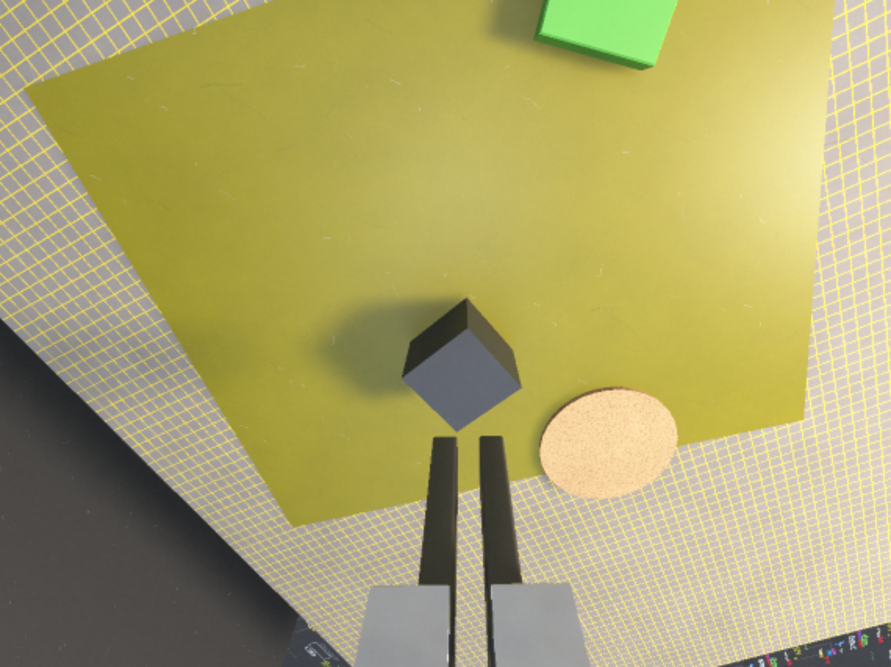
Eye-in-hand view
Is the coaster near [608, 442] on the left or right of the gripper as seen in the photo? Right
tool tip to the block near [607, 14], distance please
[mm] 194 millimeters
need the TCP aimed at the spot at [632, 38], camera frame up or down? Up
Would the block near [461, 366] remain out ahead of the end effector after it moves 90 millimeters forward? No
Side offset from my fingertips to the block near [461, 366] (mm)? Left: 3 millimeters
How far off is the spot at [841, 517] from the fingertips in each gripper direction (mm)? Right: 294 millimeters, down: 156 millimeters, forward: 115 millimeters
